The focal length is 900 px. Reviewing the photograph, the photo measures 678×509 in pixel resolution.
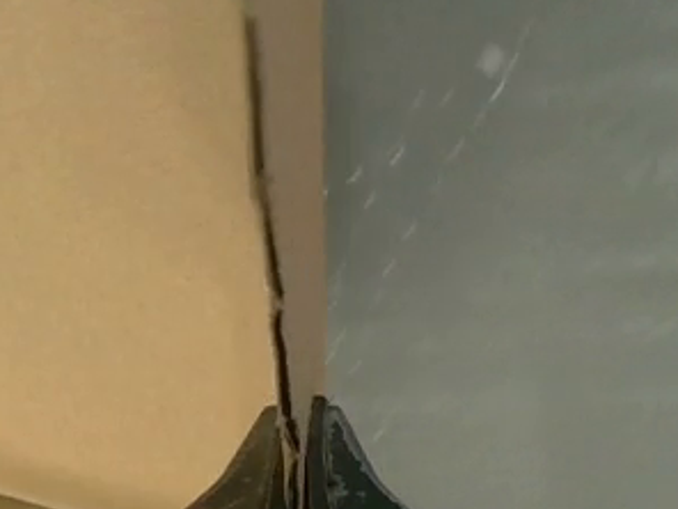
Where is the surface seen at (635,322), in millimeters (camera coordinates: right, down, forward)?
(113, 26, 342)

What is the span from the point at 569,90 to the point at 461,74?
0.039 meters

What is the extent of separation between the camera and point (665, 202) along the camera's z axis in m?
0.329

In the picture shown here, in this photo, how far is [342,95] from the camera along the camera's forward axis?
1.119 feet

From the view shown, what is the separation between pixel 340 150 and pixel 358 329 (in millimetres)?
73

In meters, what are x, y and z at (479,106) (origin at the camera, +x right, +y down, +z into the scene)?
(0.051, -0.054, 0.333)

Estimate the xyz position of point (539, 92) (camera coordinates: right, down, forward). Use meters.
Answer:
(0.072, -0.058, 0.328)

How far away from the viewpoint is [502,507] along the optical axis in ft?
1.224

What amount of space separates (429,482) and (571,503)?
5.9 centimetres

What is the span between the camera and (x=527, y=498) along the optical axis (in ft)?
1.215

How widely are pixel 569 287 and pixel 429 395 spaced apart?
0.071 metres

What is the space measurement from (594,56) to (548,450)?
156 millimetres

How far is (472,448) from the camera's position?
36.9 cm

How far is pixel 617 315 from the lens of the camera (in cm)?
34.3

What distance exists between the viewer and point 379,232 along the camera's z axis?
35.2 centimetres

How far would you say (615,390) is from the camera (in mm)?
351

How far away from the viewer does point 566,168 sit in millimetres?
332
